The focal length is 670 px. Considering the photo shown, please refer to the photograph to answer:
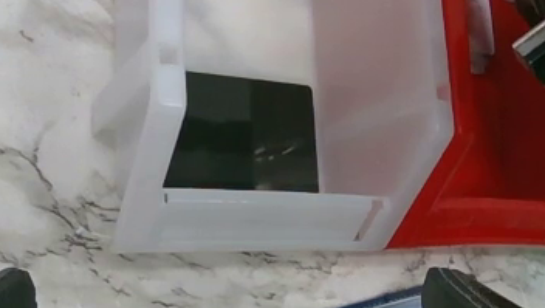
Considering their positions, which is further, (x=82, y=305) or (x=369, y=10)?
(x=369, y=10)

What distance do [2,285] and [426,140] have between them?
17.5 centimetres

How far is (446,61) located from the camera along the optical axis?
0.866 ft

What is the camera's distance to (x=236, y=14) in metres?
0.31

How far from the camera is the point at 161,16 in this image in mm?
209

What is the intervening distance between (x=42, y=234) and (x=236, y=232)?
7.4 centimetres

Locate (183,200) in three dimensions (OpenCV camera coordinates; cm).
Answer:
(-3.1, 1.7, 23.5)

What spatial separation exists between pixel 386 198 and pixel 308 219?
34mm

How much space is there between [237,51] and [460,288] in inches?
8.03

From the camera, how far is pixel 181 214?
23.9 centimetres

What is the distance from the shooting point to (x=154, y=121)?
20.8cm

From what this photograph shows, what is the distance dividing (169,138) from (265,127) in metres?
0.10

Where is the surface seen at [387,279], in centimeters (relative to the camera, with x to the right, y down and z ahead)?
(5.7, 6.2, 32.7)

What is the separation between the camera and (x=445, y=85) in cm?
26.1

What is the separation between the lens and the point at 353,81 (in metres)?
0.30

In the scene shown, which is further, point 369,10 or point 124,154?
point 369,10

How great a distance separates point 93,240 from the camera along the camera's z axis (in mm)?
262

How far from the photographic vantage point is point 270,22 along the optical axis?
0.32 meters

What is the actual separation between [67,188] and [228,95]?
0.08 m

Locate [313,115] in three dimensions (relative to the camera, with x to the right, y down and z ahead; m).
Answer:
(0.019, -0.018, 0.321)

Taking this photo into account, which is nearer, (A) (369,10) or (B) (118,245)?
(B) (118,245)
